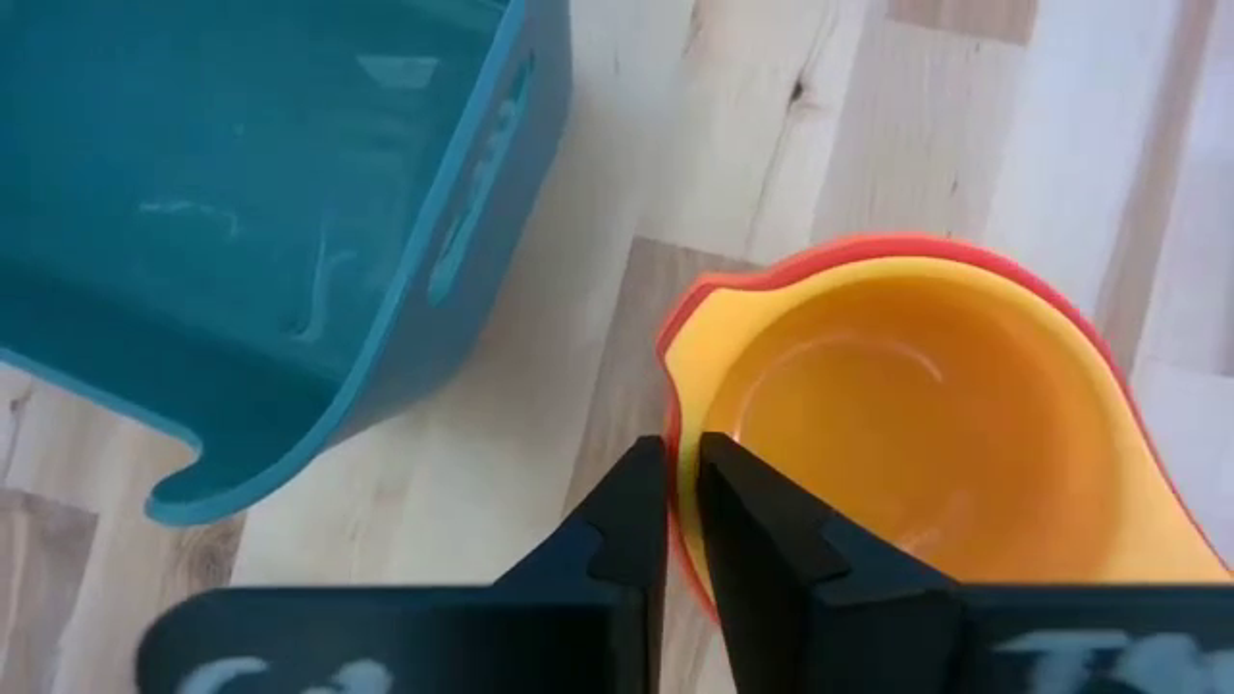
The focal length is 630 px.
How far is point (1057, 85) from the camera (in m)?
0.17
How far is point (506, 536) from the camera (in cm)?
17.2
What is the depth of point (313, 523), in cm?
17.6
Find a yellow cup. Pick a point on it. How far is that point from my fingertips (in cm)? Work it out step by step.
Where the fingertips would meet: at (680, 463), depth ≈ 11.0 cm
Yellow cup: at (889, 363), depth ≈ 12.1 cm
Forward = object depth - fingertip depth = 12.1 - 11.0 = 1.1 cm
Right of the fingertips ≈ 4.2 cm
Down from the fingertips ≈ -1.7 cm
Total distance = √(forward² + right² + down²) = √(1.1² + 4.2² + (-1.7)²) = 4.7 cm
